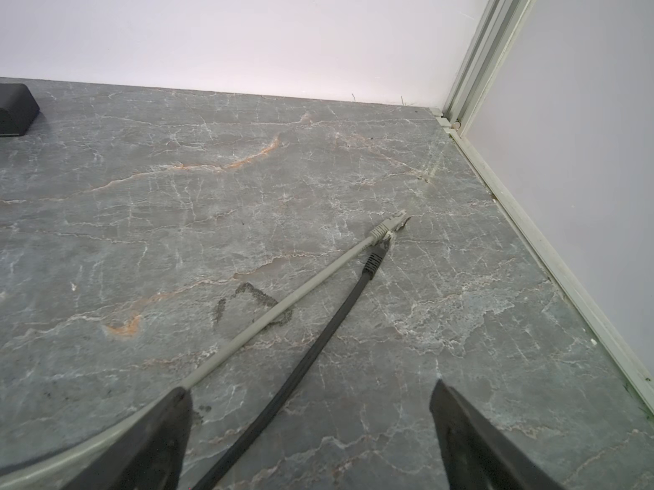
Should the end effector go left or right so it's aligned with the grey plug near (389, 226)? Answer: right
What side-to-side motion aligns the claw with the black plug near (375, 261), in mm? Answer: right: 50
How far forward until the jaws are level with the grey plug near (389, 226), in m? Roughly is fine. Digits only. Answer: 0.15
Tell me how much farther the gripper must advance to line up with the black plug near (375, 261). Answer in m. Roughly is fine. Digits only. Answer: 0.12
